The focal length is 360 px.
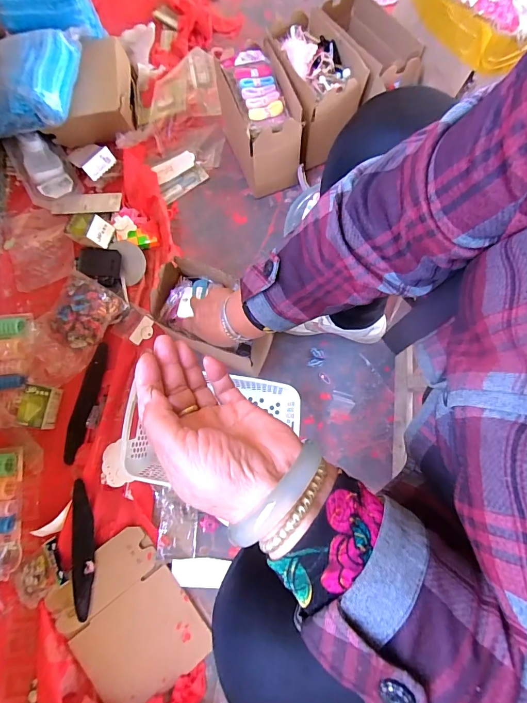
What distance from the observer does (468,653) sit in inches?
7.12

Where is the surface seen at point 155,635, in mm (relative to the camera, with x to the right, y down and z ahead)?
(-189, 499, 632)

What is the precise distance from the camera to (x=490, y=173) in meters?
0.194

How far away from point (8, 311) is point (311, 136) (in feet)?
2.409

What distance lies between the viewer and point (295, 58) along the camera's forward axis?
2.176ft

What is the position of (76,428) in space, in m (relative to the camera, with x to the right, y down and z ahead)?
(-0.363, 0.149, 0.696)

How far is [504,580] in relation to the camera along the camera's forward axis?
183 mm

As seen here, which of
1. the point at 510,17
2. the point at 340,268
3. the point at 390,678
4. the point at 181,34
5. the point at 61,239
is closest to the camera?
the point at 390,678

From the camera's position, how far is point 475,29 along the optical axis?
585 mm

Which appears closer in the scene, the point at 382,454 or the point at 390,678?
the point at 390,678

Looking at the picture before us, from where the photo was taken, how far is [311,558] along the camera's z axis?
0.186 metres

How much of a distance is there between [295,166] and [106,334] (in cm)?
53.3

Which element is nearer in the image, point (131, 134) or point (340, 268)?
point (340, 268)

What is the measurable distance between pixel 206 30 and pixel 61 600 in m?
1.325

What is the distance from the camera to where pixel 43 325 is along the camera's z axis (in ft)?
2.437

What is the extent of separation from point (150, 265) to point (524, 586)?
768 mm

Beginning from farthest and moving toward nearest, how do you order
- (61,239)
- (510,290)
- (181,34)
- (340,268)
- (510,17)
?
1. (181,34)
2. (61,239)
3. (510,17)
4. (340,268)
5. (510,290)

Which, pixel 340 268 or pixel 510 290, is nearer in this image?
pixel 510 290

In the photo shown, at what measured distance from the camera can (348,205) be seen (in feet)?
0.930

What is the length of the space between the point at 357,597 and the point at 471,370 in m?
0.146

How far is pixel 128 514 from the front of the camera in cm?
67.0

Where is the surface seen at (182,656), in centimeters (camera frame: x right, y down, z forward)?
(-14.2, 53.2, 62.6)

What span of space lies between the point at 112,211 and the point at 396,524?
0.831m
